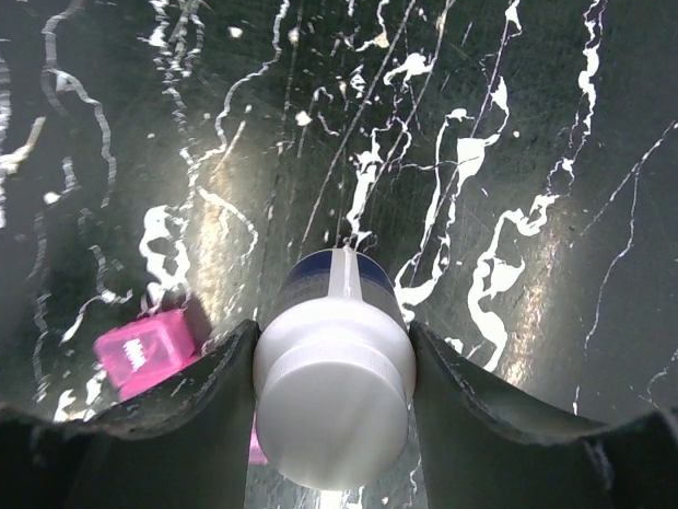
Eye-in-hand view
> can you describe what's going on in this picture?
a gripper with two dark fingers is holding a container with a rounded white end, over a shiny black surface with white marble-like veins. a bright pink object sits to the left, and a bit more pink peeks out by the gripper. light reflects off the surface in a few spots.
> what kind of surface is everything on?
glossy black with white marble veins
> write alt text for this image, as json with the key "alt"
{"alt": "dark gripper fingers holding a white-ended container above a black marbled surface, with a pink object nearby"}
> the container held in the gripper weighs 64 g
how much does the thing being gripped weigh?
64 g
> What's the z-distance of the pill bottle located at (332, 411) from the camera?
10.6 cm
